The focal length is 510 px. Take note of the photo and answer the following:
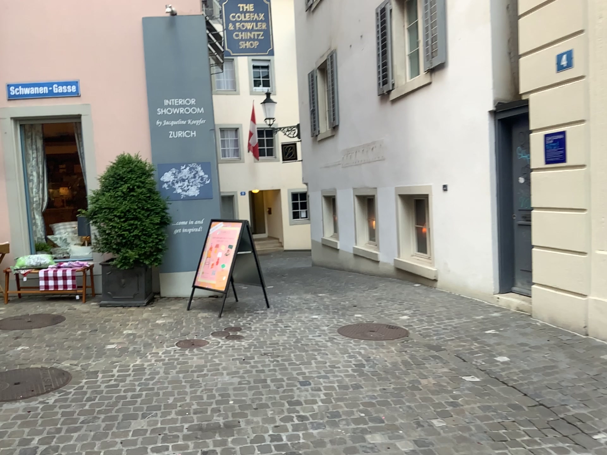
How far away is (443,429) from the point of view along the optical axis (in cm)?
287

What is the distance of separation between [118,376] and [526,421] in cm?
273

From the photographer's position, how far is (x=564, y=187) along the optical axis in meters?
4.76

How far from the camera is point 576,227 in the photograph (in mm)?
4523

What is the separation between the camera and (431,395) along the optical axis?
3320 mm

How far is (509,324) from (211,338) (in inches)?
113

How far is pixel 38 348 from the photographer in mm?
4414

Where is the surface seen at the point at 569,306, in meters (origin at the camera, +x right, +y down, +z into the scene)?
(2.46, 0.71, 4.61)

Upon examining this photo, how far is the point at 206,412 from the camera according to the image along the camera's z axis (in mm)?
3062

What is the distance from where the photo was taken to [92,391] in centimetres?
339

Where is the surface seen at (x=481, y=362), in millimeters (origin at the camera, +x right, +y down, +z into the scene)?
(1420, 1047, 3930)

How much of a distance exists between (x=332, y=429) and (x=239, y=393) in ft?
2.49

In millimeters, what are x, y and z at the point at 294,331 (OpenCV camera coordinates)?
(-42, 1005, 4891)

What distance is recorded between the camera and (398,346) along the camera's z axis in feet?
14.5

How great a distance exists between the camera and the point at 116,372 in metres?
3.77
